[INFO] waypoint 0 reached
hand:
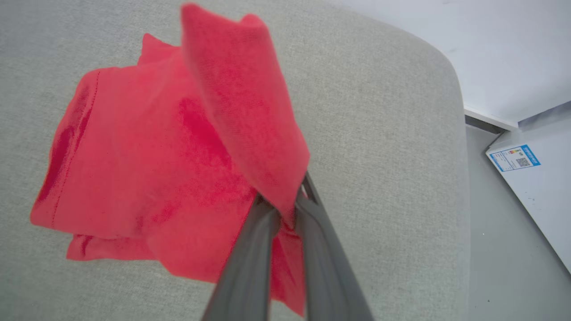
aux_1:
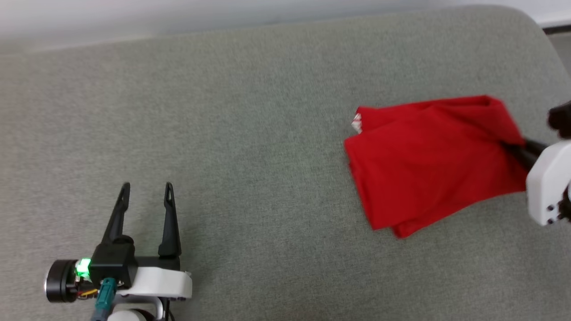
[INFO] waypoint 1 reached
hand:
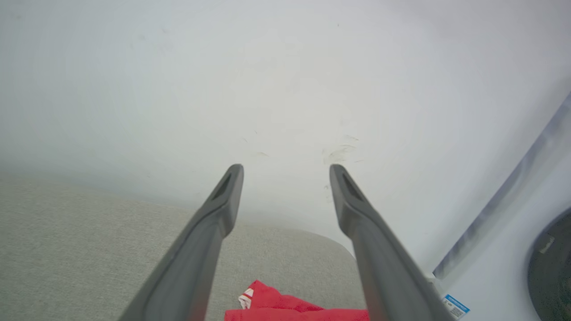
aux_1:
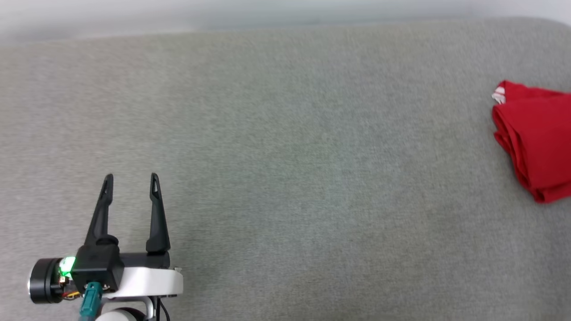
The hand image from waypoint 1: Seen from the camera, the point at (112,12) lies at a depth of 0.403 m.
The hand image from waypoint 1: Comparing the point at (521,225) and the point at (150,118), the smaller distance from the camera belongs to the point at (150,118).
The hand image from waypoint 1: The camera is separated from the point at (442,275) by 0.744 m.
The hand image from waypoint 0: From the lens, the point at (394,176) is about 0.239 m away.
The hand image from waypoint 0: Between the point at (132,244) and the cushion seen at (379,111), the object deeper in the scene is the cushion seen at (379,111).
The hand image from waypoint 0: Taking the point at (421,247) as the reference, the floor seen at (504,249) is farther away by 0.401 m.
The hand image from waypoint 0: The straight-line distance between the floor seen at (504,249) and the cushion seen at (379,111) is 0.742 m.
